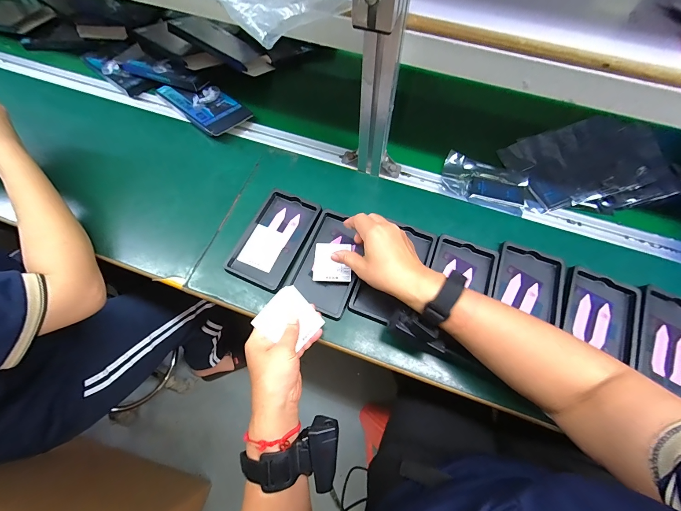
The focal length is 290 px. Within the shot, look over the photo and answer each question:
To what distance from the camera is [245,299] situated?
1.416ft

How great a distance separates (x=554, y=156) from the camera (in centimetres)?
53.1

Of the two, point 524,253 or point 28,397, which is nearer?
point 524,253

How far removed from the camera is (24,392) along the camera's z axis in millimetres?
498

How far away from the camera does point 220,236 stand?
477mm

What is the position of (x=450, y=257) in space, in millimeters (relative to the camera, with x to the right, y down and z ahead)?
(172, 2, 460)

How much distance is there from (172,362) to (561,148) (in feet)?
3.94

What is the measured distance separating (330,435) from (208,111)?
1.876 feet

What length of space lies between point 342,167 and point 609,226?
0.46 meters

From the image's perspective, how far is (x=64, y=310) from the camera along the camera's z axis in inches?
15.61

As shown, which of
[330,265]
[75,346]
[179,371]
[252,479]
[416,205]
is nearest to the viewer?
[252,479]

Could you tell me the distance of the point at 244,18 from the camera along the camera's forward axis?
11.51 inches

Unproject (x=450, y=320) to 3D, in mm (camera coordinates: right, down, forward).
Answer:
(121, 71, 322)

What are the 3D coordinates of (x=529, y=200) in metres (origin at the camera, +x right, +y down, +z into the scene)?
(0.323, -0.094, 0.503)

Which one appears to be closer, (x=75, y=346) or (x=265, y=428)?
(x=265, y=428)

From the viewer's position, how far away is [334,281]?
0.43 metres

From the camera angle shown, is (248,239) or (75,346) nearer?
(248,239)

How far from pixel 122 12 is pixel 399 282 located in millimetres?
803

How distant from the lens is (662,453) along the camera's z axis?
208mm

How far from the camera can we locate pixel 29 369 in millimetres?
497

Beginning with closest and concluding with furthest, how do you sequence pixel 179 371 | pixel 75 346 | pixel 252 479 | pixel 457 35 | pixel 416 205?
pixel 252 479 < pixel 457 35 < pixel 416 205 < pixel 75 346 < pixel 179 371

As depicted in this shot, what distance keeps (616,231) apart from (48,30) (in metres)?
1.20

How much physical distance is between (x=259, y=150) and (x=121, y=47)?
42.4cm
